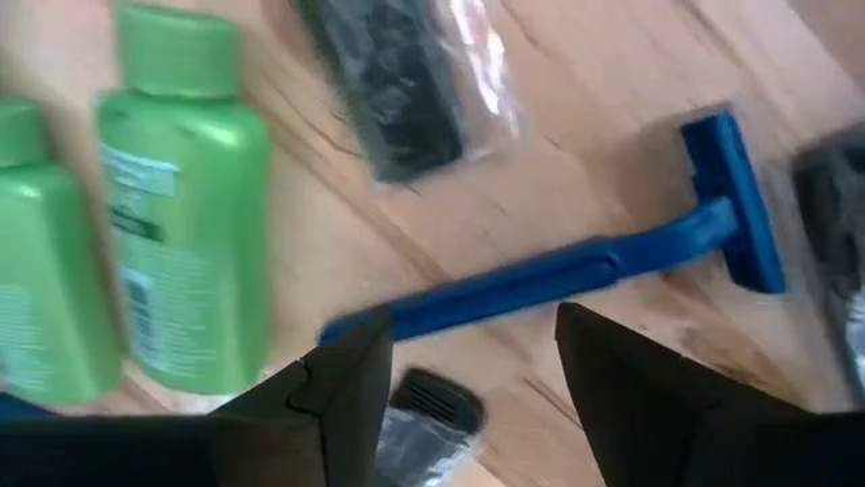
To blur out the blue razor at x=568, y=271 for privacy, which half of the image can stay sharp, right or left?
left
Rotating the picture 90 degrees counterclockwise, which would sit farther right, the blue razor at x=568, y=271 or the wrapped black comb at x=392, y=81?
the blue razor
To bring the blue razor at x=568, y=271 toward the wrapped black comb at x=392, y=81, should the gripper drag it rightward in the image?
no
